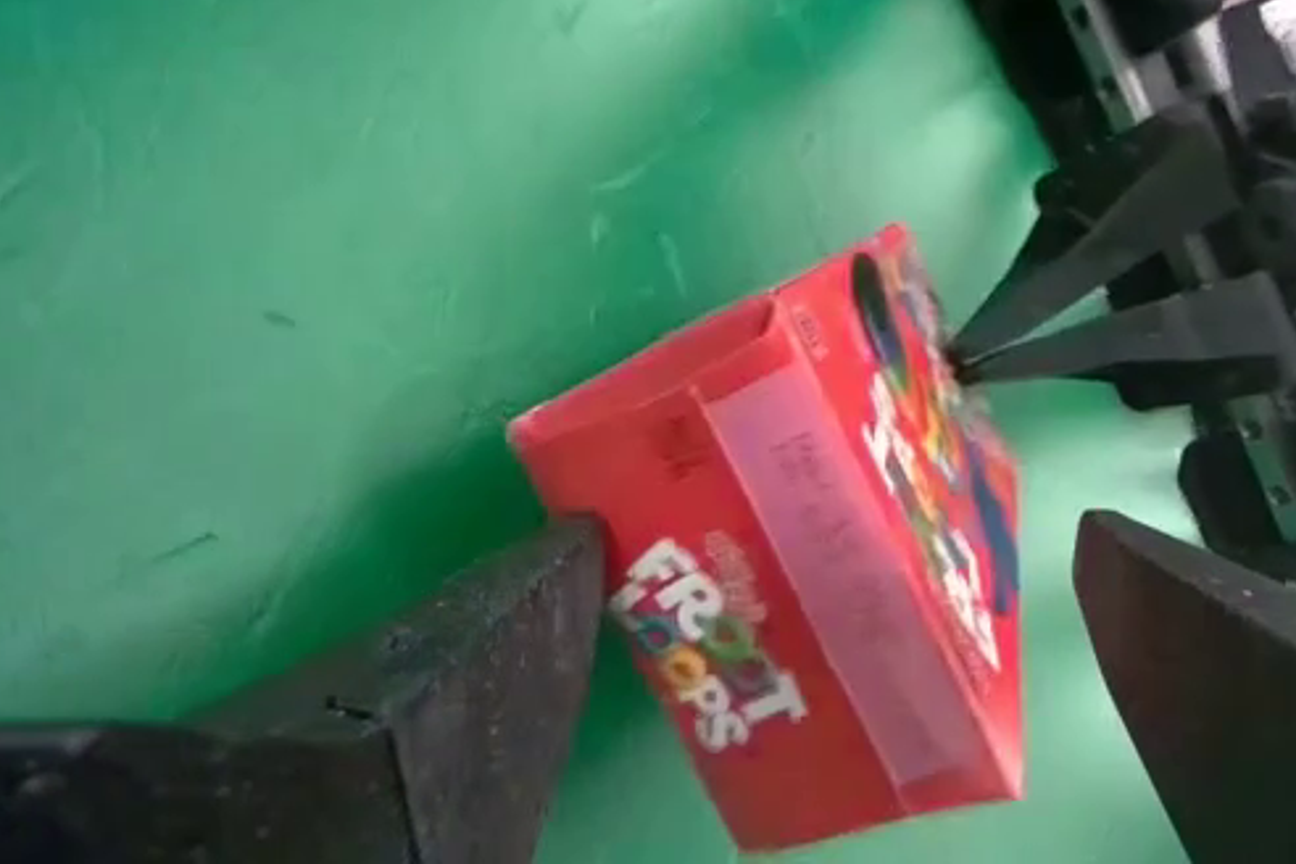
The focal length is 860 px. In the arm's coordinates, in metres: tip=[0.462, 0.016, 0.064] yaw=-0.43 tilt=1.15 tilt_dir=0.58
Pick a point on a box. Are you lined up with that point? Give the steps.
Box: at (786, 459)
Going straight down, the gripper lands at: (844, 546)
Error right in the picture ≈ -0.013 m
Error up in the picture ≈ 0.007 m
Picture right, in the arm's axes = (cos(yaw), sin(yaw)) = (cos(-0.43), sin(-0.43)) = (0.909, -0.417)
Picture up, in the arm's axes = (-sin(yaw), cos(yaw)) = (0.417, 0.909)
Move = error right · picture right + error up · picture up = -0.013 · (0.909, -0.417) + 0.007 · (0.417, 0.909) = (-0.009, 0.012) m
Goal = tip + move = (0.462, 0.016) + (-0.009, 0.012) = (0.453, 0.028) m
Distance to move = √((-0.009)² + 0.012²) = 0.015 m
Lined up (within 0.02 m)? 0.015 < 0.02, so yes
